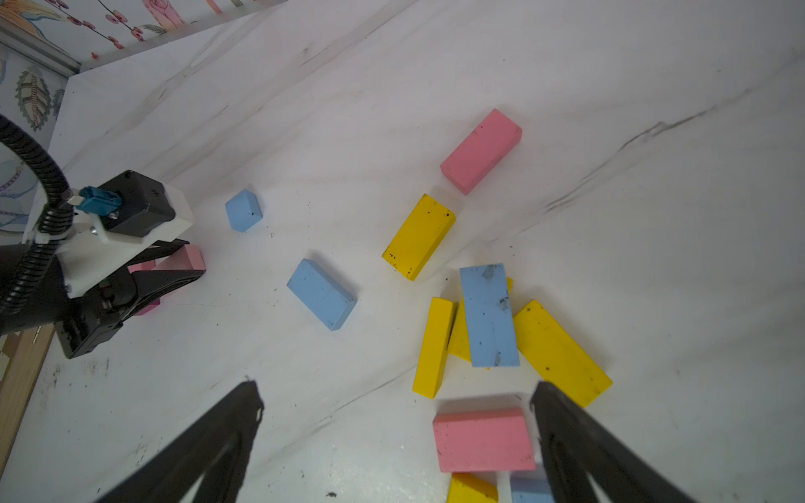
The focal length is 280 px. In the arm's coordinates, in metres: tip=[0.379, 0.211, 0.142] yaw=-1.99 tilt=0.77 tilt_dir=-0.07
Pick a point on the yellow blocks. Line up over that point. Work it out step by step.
Yellow blocks: at (559, 348)
Where the gripper would land: (442, 360)
Gap right in the picture ≈ 0.073 m
Gap up in the picture ≈ 0.007 m
Picture right, in the arm's axes = (cos(yaw), sin(yaw)) = (cos(-1.99), sin(-1.99)) = (-0.407, -0.913)
Picture up, in the arm's axes = (-sin(yaw), cos(yaw)) = (0.913, -0.407)
Move = gap right * picture right + gap up * picture up = 0.073 * (-0.407, -0.913) + 0.007 * (0.913, -0.407) = (-0.023, -0.069) m
Target = tip + move = (0.379, 0.211) + (-0.023, -0.069) = (0.356, 0.142) m
Length of the move = sqrt((-0.023)^2 + (-0.069)^2) = 0.073 m
Already lined up (within 0.02 m)? 0.073 >= 0.02, so no
